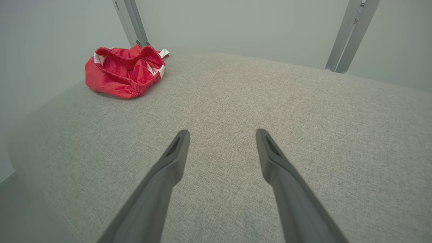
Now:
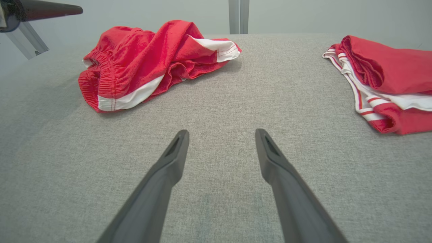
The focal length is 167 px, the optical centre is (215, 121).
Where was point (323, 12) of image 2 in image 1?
out of view
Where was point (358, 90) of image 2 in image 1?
out of view
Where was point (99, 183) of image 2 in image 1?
[209, 230]
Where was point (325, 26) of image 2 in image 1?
out of view
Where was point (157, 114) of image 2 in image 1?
hidden
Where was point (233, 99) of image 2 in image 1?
[373, 179]
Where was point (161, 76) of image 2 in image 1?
moved
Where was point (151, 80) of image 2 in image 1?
moved
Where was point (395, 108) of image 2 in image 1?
out of view
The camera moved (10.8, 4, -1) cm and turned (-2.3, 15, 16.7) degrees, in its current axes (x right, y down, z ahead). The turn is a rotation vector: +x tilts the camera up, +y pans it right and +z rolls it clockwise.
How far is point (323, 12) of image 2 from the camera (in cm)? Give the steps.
Same point in image 1: out of view, so can't triangulate
Depth ~ 57.9 cm
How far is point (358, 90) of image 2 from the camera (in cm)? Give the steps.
Same point in image 1: out of view, so can't triangulate
Depth ~ 22.1 cm
